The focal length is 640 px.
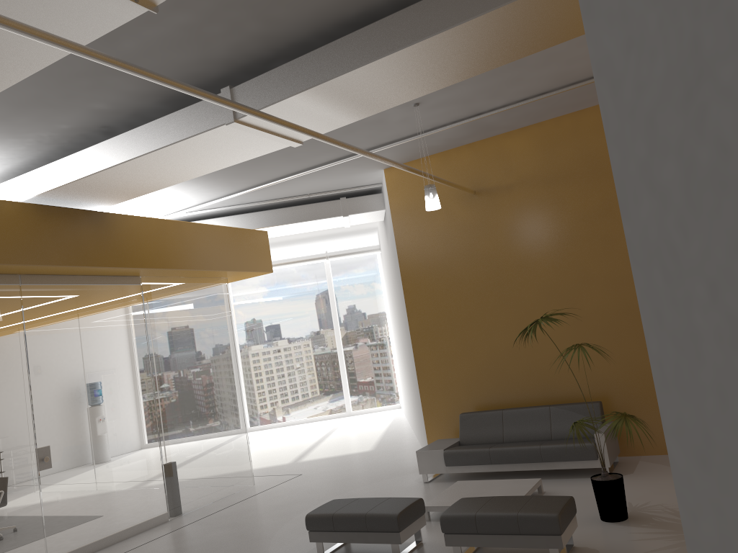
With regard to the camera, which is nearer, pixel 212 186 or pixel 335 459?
pixel 212 186

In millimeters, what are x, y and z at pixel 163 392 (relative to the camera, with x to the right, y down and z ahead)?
(-2810, 1589, 8727)

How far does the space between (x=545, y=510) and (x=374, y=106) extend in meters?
3.74

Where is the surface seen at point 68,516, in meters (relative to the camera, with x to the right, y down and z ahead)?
(-3.41, 2.73, 7.25)

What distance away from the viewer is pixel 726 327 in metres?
1.18

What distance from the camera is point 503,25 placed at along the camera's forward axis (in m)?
4.71

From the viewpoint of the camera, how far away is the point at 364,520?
5.71 metres

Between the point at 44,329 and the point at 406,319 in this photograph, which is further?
the point at 406,319

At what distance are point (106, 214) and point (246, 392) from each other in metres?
10.4

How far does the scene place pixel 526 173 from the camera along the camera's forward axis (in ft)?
28.7

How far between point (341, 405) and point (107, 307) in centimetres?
1008

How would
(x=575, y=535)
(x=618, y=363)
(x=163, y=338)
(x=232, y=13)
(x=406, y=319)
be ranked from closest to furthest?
(x=232, y=13) → (x=575, y=535) → (x=618, y=363) → (x=163, y=338) → (x=406, y=319)

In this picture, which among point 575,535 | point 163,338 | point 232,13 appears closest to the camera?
point 232,13

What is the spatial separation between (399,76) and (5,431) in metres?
5.51

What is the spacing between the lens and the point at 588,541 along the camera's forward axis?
5.34m

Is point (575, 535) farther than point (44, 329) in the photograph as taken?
No

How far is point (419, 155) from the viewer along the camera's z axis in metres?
9.39

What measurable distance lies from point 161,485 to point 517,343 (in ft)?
16.9

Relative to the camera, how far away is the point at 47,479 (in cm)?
713

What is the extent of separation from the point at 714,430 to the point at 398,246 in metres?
8.45

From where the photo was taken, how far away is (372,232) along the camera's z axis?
609 inches

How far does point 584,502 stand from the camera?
6.45 metres

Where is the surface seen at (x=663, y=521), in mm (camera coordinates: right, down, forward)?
(2554, 2129, 5544)
